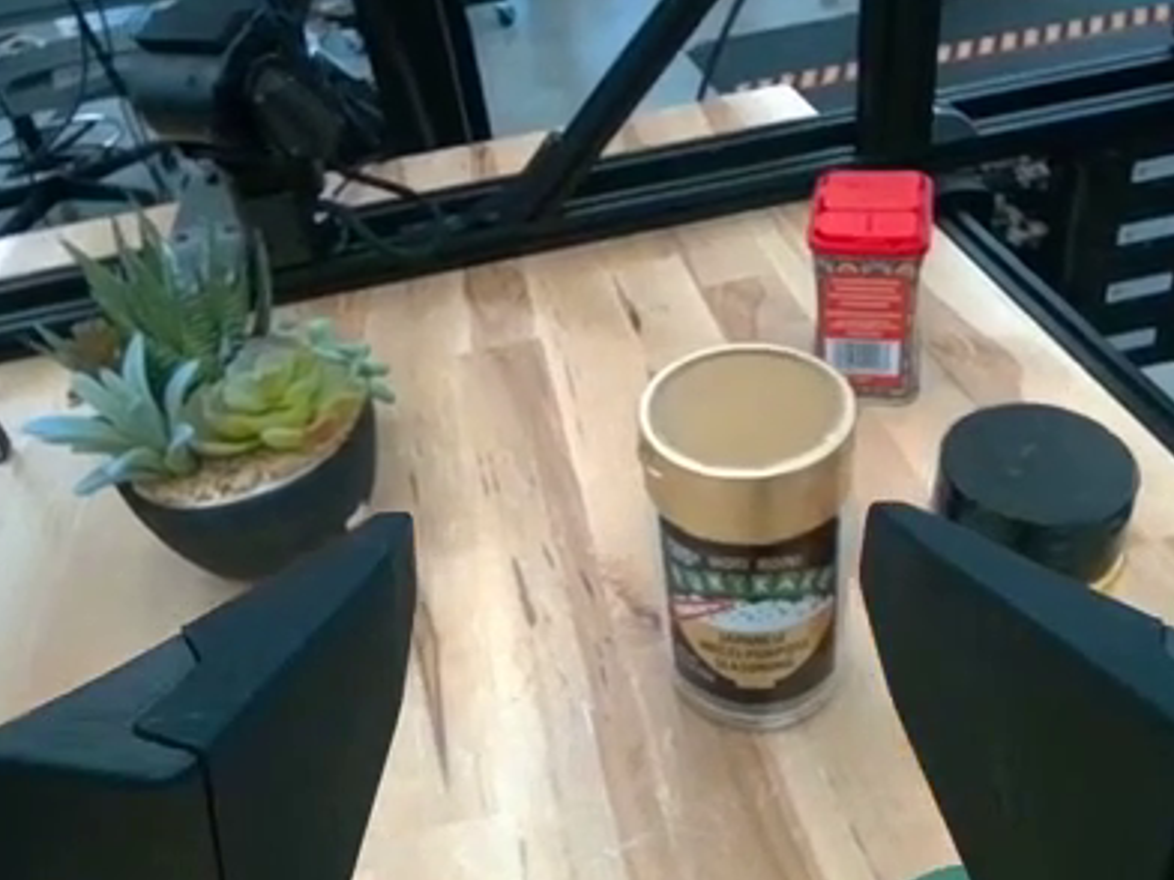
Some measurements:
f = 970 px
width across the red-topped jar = 3.9 centimeters
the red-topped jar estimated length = 9.7 centimeters
